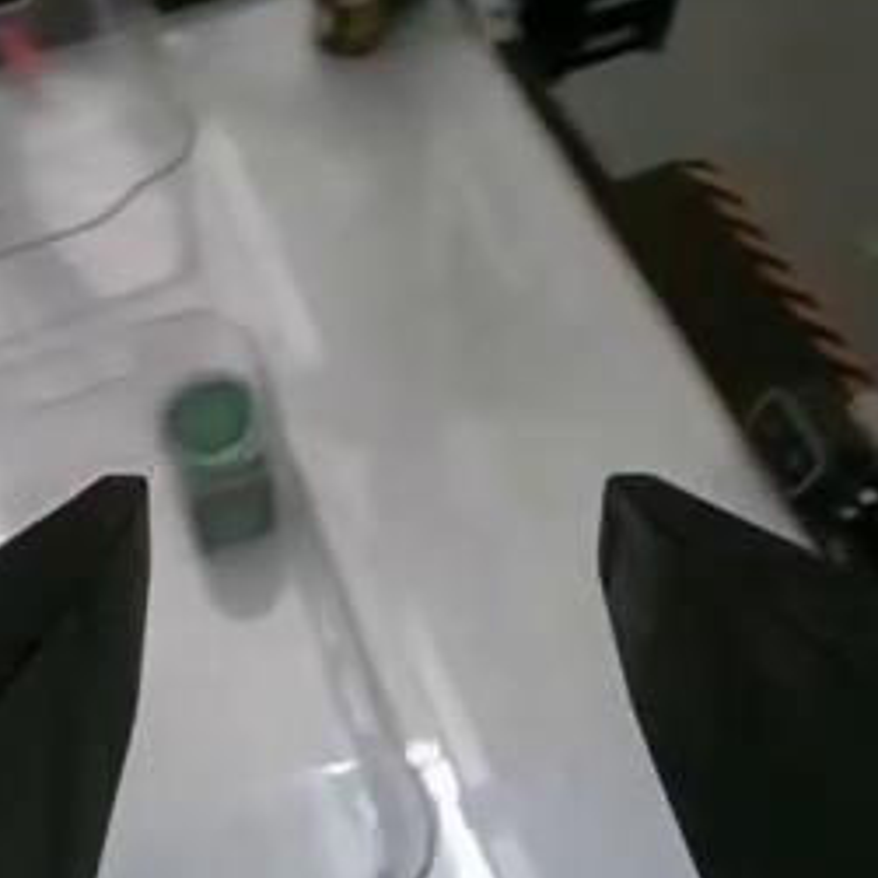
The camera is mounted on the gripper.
A gripper closing on the green-lidded spice jar @ column 215, row 432 needs an opening of about 0.037 metres.
The range from the camera to the green-lidded spice jar @ column 215, row 432 is 0.470 metres.
